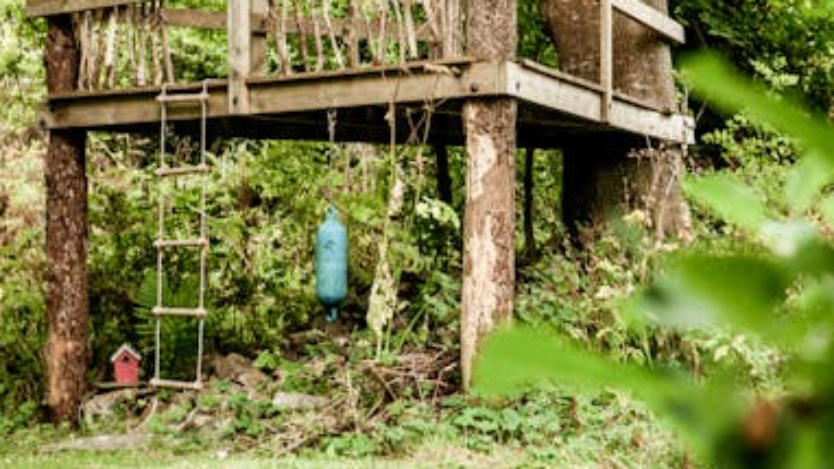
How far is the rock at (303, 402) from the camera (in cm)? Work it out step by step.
Endpoints: (271, 401), (328, 402)
True size ≈ 32.5 cm
Size in the image = √((328 - 271)² + (402 - 401)²) = 57 px
Focal length ≈ 1520 px
Distance from the camera = focal length × true size / size in the image = 1520 × 32.5 / 57 = 866.7 cm
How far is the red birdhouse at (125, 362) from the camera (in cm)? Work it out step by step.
Endpoints: (126, 343), (126, 386)
True size ≈ 26.8 cm
Size in the image = 386 - 343 = 43 px
Distance from the camera = focal length × true size / size in the image = 1520 × 26.8 / 43 = 947.3 cm
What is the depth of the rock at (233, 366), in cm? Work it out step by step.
Endpoints: (211, 370), (252, 364)
True size ≈ 26.5 cm
Size in the image = √((252 - 211)² + (370 - 364)²) = 41 px
Distance from the camera = focal length × true size / size in the image = 1520 × 26.5 / 41 = 982.4 cm
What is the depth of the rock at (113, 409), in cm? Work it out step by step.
Endpoints: (80, 411), (138, 401)
True size ≈ 36.4 cm
Size in the image = √((138 - 80)² + (411 - 401)²) = 59 px
Distance from the camera = focal length × true size / size in the image = 1520 × 36.4 / 59 = 937.8 cm
